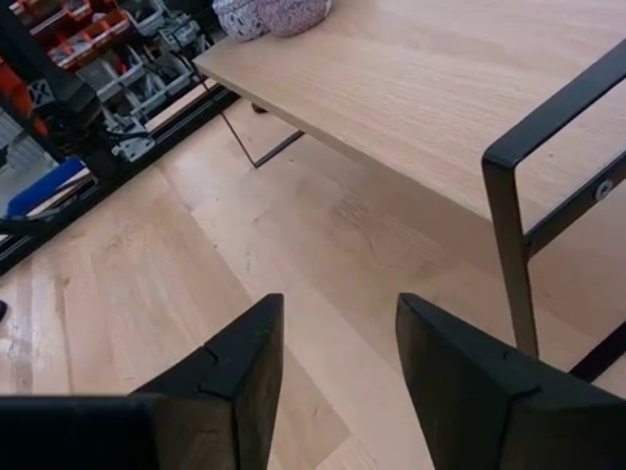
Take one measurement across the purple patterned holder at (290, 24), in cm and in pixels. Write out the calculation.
Actual size: about 5.1 cm
Opposite edges: (261, 18), (322, 18)
Size in pixels = 322 - 261 = 61 px
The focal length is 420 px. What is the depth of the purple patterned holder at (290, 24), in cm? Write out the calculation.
Depth = focal length * actual size / size in pixels = 420 * 5.1 / 61 = 35.1 cm
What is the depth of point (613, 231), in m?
0.27
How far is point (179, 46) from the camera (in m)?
2.24
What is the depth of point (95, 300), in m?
0.49
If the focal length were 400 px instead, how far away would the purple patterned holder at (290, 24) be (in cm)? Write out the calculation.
Depth = focal length * actual size / size in pixels = 400 * 5.1 / 61 = 33.4 cm
